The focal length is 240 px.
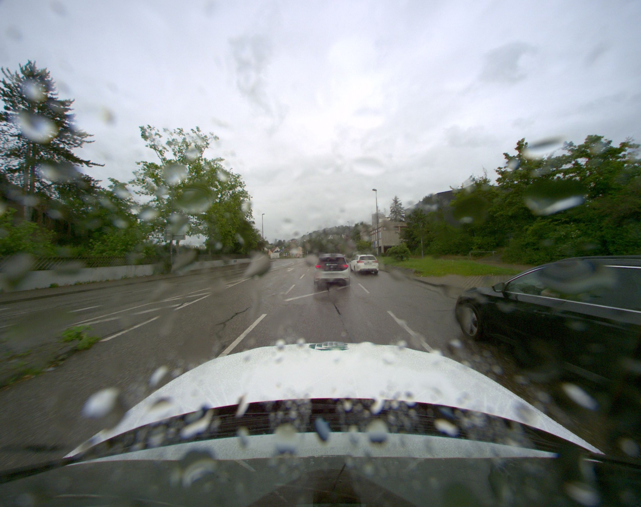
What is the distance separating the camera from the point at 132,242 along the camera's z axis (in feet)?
62.9

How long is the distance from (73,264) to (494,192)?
3561 centimetres

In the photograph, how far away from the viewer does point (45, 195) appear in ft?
68.1

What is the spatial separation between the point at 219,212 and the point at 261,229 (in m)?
26.7

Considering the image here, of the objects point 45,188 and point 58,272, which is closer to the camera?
point 58,272

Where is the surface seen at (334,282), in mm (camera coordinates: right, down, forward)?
(437, 1394, 11022)

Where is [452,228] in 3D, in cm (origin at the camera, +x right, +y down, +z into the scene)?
(1652, -305, 3102)

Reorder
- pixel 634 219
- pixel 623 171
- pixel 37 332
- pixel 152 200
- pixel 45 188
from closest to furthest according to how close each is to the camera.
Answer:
pixel 37 332 < pixel 634 219 < pixel 623 171 < pixel 45 188 < pixel 152 200

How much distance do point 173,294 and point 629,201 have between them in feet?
77.4

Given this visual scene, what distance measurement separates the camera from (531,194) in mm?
23163

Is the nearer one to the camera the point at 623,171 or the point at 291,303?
the point at 291,303

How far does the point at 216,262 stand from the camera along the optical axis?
1221 inches

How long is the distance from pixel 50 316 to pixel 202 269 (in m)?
21.1

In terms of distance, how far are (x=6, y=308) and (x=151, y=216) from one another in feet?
73.2

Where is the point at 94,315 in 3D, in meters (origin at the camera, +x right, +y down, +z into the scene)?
(-6.10, 1.65, 6.34)

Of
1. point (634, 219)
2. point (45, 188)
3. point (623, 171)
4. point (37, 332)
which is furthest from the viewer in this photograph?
point (45, 188)

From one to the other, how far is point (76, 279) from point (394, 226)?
154ft

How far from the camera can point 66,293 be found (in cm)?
1132

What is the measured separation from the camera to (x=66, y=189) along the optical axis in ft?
72.2

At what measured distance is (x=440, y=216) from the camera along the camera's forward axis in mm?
33682

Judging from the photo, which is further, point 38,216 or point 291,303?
point 38,216

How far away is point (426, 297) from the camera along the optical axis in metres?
8.08

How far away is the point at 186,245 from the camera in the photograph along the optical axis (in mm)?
32088
